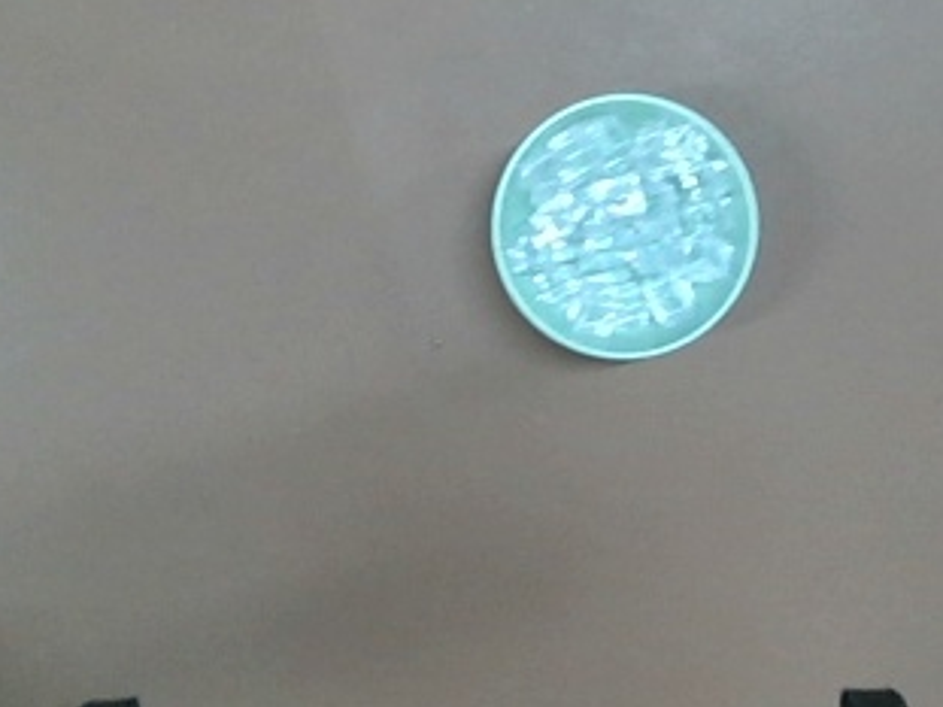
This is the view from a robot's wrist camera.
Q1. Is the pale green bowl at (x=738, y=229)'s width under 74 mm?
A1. no

